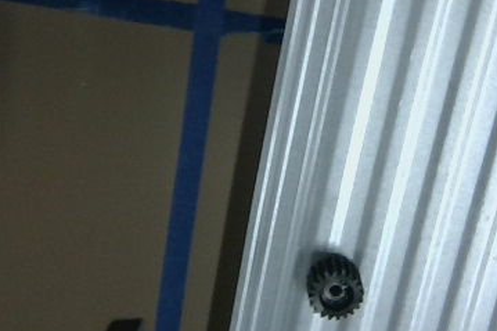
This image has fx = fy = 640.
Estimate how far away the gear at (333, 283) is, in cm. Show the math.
Actual size ≈ 2.4 cm
Opposite edges: (325, 255), (343, 317)
Apparent size = √((343 − 325)² + (317 − 255)²) = 65 px
Depth = focal length × actual size / apparent size = 640 × 2.4 / 65 = 23.6 cm
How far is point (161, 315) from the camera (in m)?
0.26
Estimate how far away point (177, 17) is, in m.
0.23
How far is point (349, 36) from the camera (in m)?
0.23
